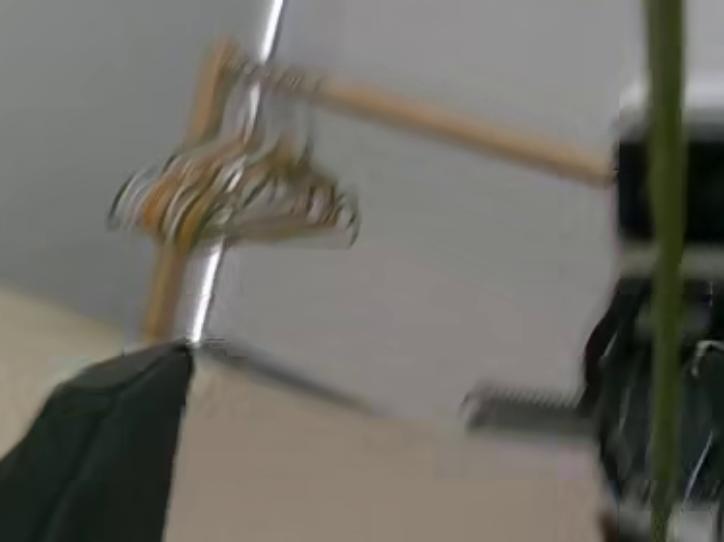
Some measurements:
Question: Compare the surface at column 293, row 223 with the surface at column 140, row 537: which one is closer to the camera?
Answer: surface at column 140, row 537

Question: Report the depth value at the surface at column 72, row 537. Give it in m.
Answer: 0.063

Question: Quick sanity check: the surface at column 138, row 521 more than 0.061 m out from the camera?
Answer: Yes.

Question: distance camera the surface at column 119, row 372
Give it in m.
Answer: 0.083

